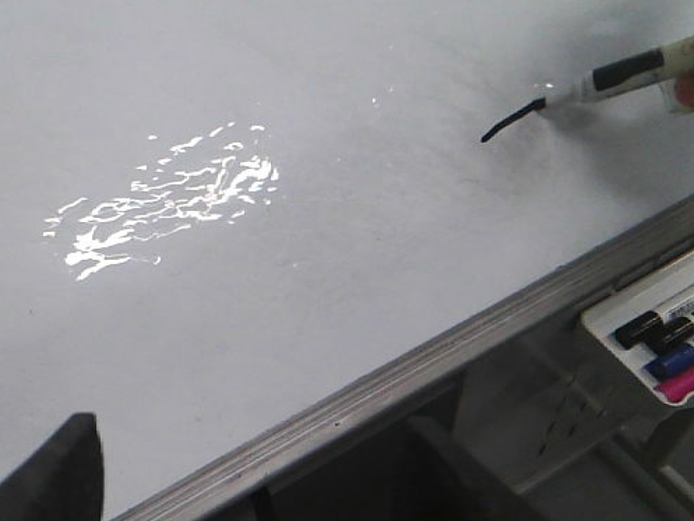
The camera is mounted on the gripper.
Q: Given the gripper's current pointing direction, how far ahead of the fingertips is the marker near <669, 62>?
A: 8.0in along the approach axis.
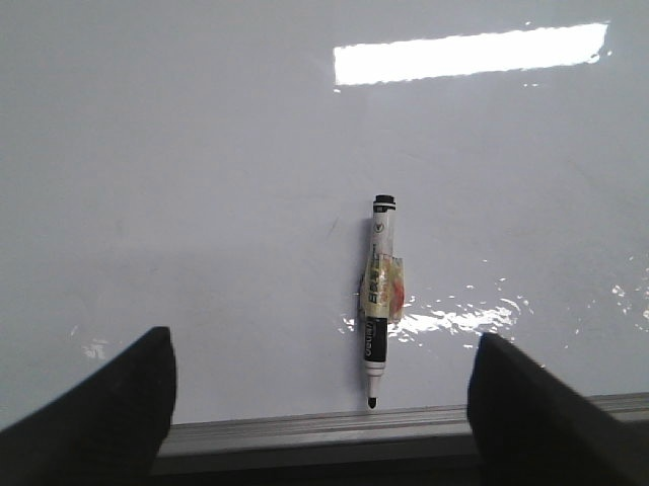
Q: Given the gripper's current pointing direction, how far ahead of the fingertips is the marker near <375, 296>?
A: 7.4in along the approach axis.
